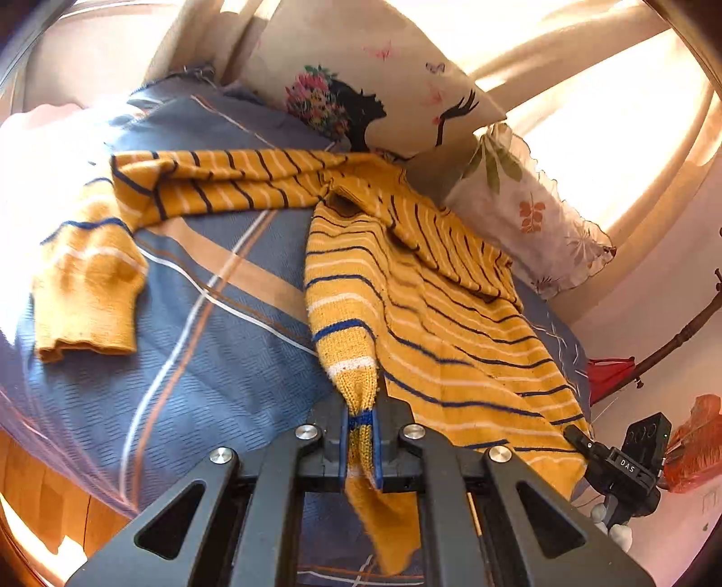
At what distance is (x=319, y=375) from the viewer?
0.186 metres

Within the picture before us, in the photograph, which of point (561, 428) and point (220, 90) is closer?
point (561, 428)

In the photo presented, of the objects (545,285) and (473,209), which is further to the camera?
(545,285)

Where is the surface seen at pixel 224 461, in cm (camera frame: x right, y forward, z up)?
(-3.7, 6.1, -4.3)

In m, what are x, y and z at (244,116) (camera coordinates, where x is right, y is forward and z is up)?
(-0.159, 0.297, 0.260)

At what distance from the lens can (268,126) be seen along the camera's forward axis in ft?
1.074

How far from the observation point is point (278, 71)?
29.9 cm

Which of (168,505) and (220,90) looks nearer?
(168,505)

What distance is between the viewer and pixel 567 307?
2.254 feet

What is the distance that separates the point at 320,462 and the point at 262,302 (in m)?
0.142

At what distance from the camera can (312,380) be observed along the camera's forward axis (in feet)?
0.592

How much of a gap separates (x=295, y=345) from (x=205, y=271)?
0.278 ft

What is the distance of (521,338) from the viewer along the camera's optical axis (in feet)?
1.083

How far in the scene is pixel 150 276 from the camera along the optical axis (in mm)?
147

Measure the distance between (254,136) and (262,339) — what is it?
0.916 ft

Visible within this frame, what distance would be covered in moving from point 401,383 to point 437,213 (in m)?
0.376

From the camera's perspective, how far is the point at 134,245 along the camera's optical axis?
0.128 metres

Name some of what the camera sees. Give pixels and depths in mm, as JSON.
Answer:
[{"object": "bed", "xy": [211, 352], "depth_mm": 149}, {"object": "striped yellow sweater", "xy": [432, 325], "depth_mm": 275}]
